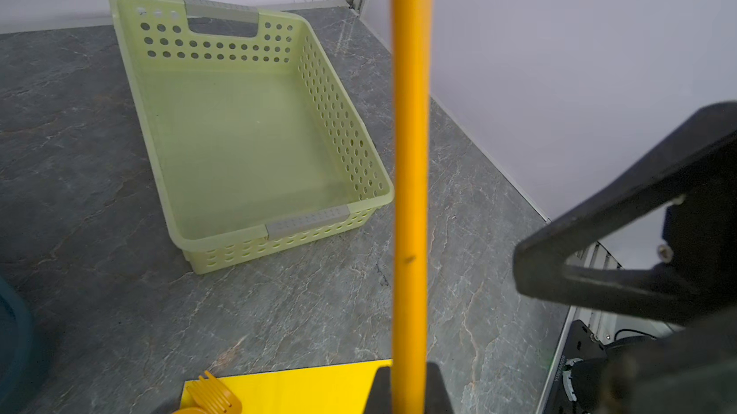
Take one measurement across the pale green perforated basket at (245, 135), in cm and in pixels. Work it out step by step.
Physical span ≈ 29.1 cm
Edge pixels: (225, 4), (291, 247)
Span in the image = √((291 − 225)² + (247 − 4)²) = 252 px
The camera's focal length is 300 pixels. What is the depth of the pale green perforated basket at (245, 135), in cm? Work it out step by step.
Distance from the camera = focal length × physical span ÷ span in the image = 300 × 29.1 ÷ 252 = 34.6 cm
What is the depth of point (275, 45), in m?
0.425
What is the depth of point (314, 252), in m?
0.354
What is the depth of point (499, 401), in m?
0.367
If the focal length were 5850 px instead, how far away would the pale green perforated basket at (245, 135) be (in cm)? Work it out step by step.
Distance from the camera = focal length × physical span ÷ span in the image = 5850 × 29.1 ÷ 252 = 675.5 cm
